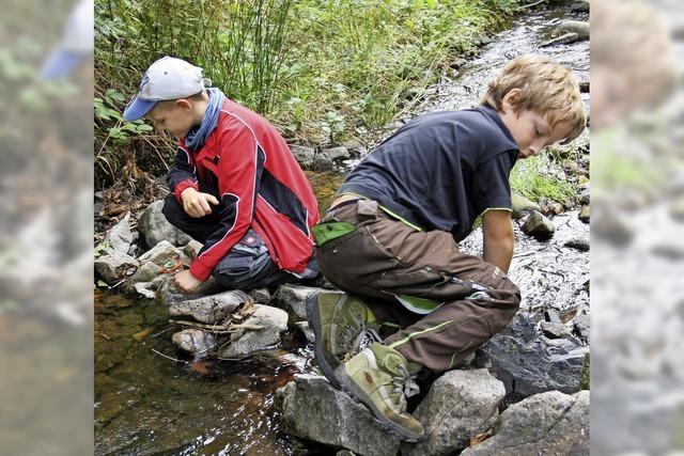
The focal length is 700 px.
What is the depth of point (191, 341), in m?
2.836
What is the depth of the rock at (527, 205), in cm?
410.5
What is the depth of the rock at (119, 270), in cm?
349.2
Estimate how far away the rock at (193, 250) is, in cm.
360.0
